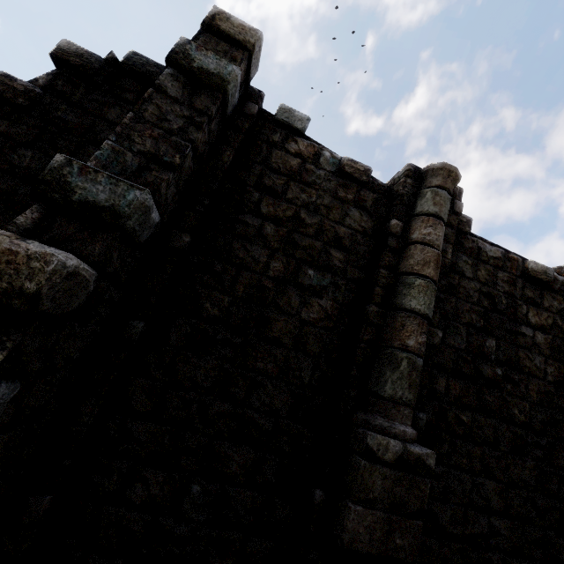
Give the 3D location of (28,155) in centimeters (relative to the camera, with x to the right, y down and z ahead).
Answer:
(-360, -180, 401)

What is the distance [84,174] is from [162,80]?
184 cm

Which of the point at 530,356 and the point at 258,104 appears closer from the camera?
the point at 258,104

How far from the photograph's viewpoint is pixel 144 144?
3.24 meters

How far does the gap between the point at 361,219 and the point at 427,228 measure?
3.67ft

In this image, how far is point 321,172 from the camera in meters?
5.23

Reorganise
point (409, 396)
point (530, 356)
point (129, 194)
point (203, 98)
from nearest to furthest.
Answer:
1. point (129, 194)
2. point (203, 98)
3. point (409, 396)
4. point (530, 356)

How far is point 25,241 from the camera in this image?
6.37 ft

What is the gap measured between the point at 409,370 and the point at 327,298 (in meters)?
1.59

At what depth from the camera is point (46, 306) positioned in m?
2.00

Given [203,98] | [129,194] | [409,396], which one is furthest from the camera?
[409,396]

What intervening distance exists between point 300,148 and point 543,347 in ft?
20.0

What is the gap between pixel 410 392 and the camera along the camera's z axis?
3.96 meters

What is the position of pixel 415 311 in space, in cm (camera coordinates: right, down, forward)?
(203, 45, 430)

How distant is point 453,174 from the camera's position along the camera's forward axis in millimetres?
5191

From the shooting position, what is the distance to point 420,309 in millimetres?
4312

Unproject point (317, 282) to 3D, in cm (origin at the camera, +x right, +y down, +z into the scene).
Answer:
(59, 1, 469)

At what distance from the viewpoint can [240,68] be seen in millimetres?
4023

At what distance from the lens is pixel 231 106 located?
4.19 m

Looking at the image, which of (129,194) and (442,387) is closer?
(129,194)

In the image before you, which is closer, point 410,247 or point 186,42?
point 186,42

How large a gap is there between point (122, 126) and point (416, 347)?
475 centimetres

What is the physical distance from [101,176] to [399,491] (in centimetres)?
476
